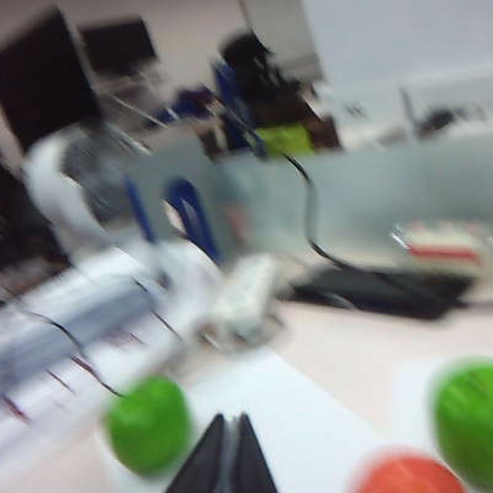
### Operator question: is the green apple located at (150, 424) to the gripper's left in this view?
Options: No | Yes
Yes

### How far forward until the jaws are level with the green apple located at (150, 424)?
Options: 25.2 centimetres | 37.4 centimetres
25.2 centimetres

